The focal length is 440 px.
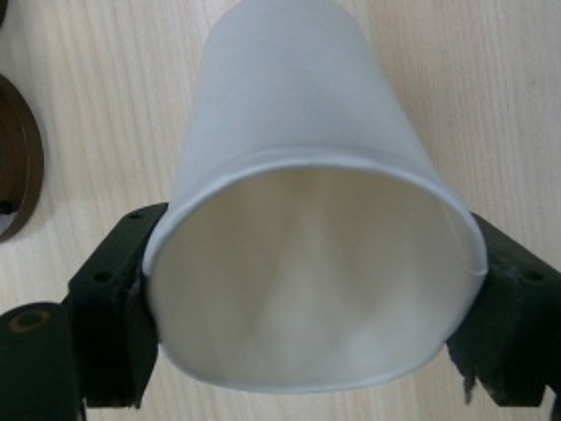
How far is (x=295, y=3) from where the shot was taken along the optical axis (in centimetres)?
9.5

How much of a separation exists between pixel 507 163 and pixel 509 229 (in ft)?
0.090

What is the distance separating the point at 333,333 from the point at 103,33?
19.7 centimetres

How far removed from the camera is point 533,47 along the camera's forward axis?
0.172 metres

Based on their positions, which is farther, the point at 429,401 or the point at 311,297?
the point at 429,401

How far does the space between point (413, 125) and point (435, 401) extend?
125 mm

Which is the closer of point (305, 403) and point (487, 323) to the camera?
point (487, 323)

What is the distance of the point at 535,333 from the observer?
0.223 ft

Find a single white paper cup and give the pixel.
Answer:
[305,201]

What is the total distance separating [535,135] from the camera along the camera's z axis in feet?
0.579

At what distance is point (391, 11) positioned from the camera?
7.17 inches

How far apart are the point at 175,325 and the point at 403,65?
15.1 centimetres

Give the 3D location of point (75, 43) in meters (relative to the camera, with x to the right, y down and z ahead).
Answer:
(-0.107, -0.087, 0.219)

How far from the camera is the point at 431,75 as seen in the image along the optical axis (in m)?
0.182

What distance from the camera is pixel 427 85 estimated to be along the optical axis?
0.601 feet

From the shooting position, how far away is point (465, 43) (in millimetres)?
177

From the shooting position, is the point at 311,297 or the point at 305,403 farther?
the point at 305,403

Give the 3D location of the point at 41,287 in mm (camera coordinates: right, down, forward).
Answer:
(-139, 45, 246)
